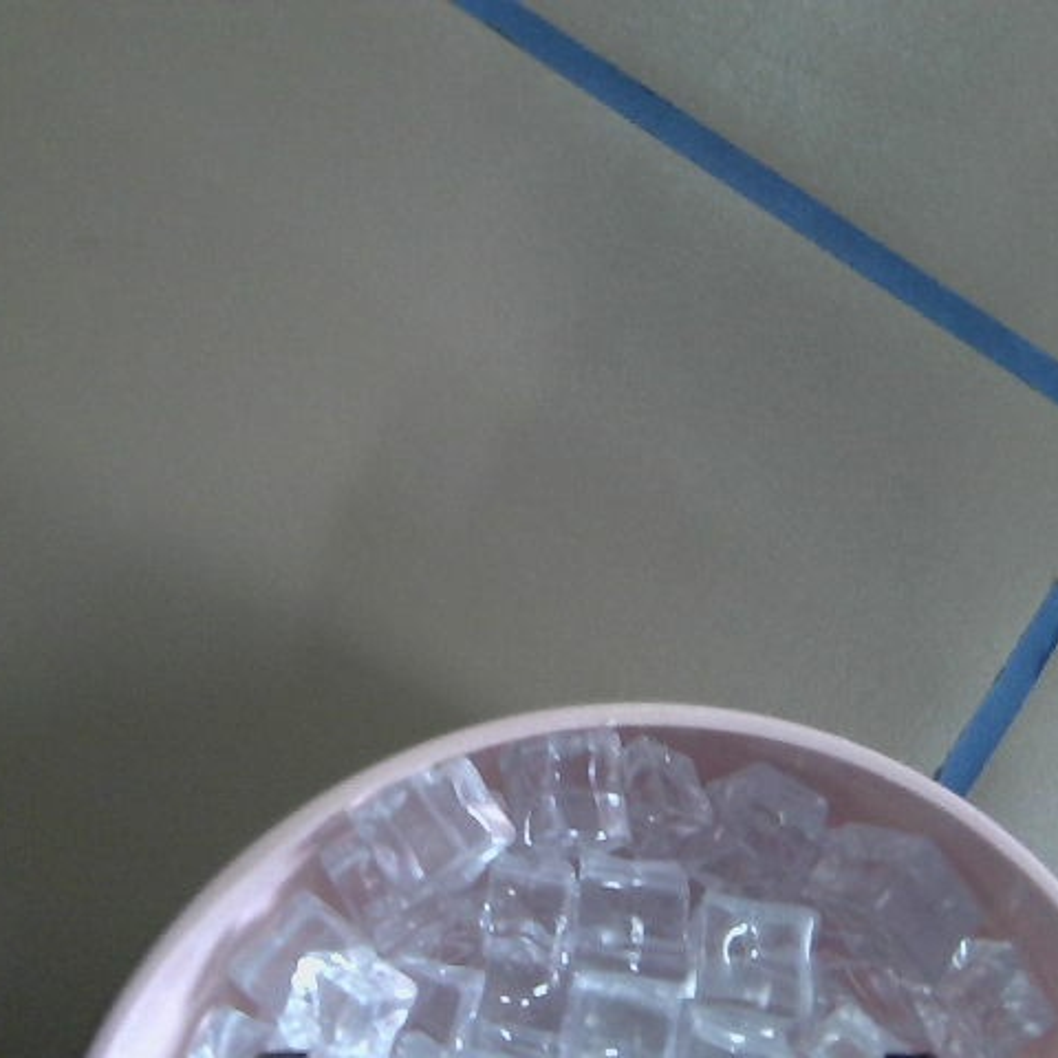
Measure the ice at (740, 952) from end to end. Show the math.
True size ≈ 2.6 cm
Edges: (690, 943), (811, 965)
Size in the image = √((811 − 690)² + (965 − 943)²) = 123 px
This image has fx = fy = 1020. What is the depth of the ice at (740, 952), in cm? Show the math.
Depth = focal length × true size ÷ size in the image = 1020 × 2.6 ÷ 123 = 21.6 cm
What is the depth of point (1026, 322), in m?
0.279
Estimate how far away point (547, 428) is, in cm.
27.2
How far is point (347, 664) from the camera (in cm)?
26.9
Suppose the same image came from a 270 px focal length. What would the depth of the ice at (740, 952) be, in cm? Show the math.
Depth = focal length × true size ÷ size in the image = 270 × 2.6 ÷ 123 = 5.7 cm
